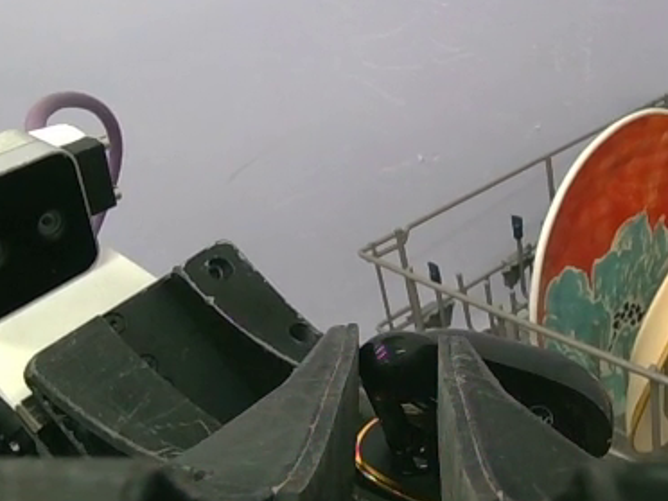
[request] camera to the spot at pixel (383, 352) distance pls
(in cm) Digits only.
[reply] 14.5
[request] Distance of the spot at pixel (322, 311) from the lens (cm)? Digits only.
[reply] 69.4
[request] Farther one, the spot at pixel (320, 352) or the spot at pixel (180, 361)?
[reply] spot at pixel (180, 361)
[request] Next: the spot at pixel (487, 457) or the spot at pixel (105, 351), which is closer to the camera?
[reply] spot at pixel (487, 457)
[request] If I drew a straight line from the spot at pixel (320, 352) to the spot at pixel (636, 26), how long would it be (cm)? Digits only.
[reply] 68.7
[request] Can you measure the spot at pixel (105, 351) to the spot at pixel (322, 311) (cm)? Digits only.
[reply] 51.1
